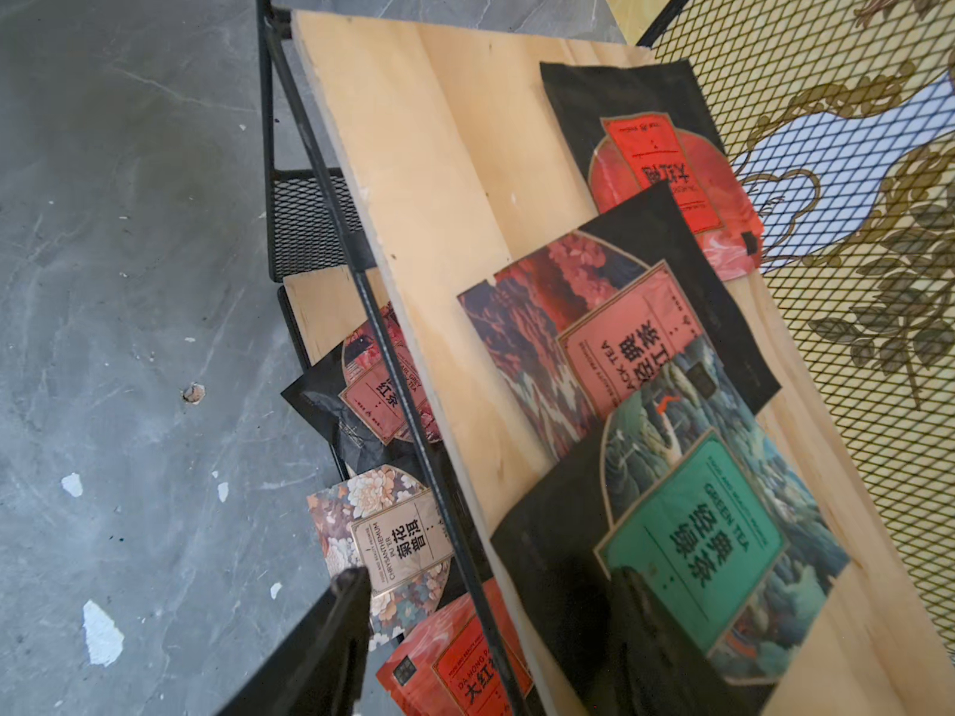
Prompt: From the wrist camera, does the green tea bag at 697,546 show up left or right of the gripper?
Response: Right.

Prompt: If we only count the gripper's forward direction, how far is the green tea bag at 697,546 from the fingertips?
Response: 1.1 centimeters.

